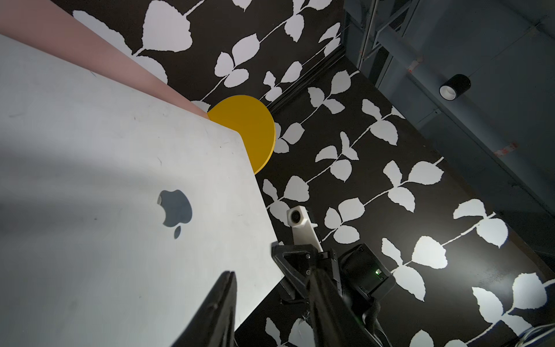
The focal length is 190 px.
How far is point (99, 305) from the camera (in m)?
0.113
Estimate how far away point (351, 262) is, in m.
0.319
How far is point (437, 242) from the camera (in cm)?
62.2
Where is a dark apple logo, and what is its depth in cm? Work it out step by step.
Position in the image: (174, 203)
Opposite edges: (171, 191), (179, 223)
Apparent size = sqrt((179 - 171)^2 + (223 - 191)^2) = 33 px
Real size ≈ 3.0 cm
Distance from the camera = focal length * real size / apparent size = 190 * 3.0 / 33 = 17.3 cm
